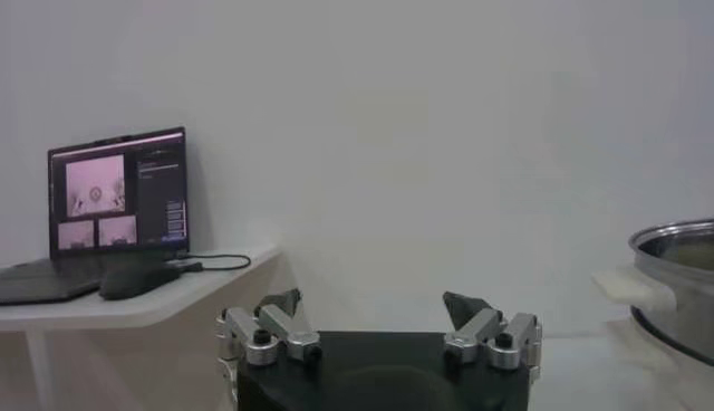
Can you tell how far the point at (26, 55) is from the camera? Reply in plain English.
Its depth is about 80.1 cm.
Does the camera see the point at (653, 173) from a shorter distance than the point at (208, 122)? (yes/no)
Yes
Which one's further back, the point at (640, 137) or the point at (229, 203)? Reply in plain English.
The point at (229, 203) is further.
How far does the point at (365, 127) lie from the point of view of this shot? Reply in plain English.
67.7 cm.
